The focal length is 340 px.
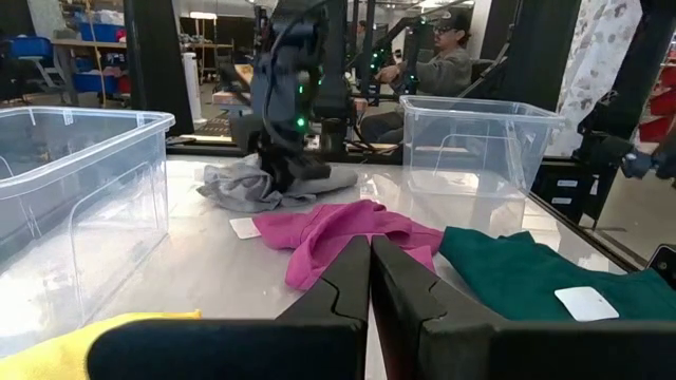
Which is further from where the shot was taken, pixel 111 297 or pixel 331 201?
pixel 331 201

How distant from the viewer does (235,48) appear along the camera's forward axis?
163.77 inches

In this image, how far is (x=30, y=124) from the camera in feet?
1.301

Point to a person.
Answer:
[438,63]

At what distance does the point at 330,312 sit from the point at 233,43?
183.77 inches

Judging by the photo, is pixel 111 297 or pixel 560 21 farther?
pixel 560 21

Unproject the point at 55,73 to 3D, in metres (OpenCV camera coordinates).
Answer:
(-3.041, -1.284, 3.614)

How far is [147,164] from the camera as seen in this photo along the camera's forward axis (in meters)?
0.369

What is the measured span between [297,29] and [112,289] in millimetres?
357

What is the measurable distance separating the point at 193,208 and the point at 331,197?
0.215m

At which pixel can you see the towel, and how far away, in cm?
[243,185], 50.1 cm

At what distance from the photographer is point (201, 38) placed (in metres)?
4.143

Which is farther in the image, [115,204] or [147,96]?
[147,96]

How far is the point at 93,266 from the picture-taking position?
30.0cm

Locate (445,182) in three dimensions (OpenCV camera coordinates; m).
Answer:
(0.186, -0.020, 0.607)

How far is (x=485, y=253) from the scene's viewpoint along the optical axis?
1.237 ft

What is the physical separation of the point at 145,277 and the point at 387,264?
36.4 centimetres

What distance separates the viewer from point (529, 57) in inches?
36.75

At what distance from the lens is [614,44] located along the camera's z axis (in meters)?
2.243
